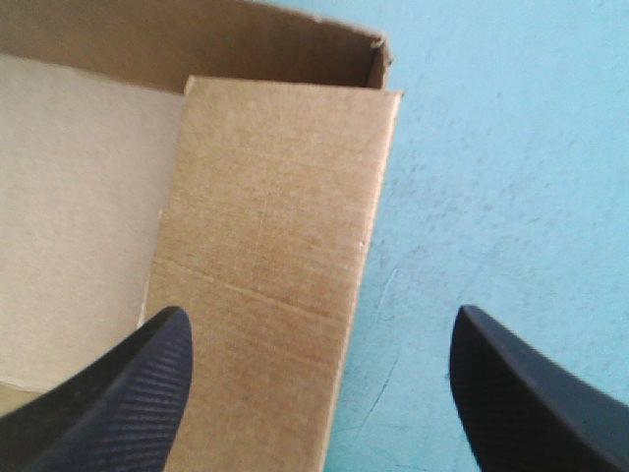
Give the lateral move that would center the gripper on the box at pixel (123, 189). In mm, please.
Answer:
It comes to 113 mm to the left.
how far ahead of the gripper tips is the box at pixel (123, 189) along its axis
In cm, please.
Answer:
Something like 16.8 cm.
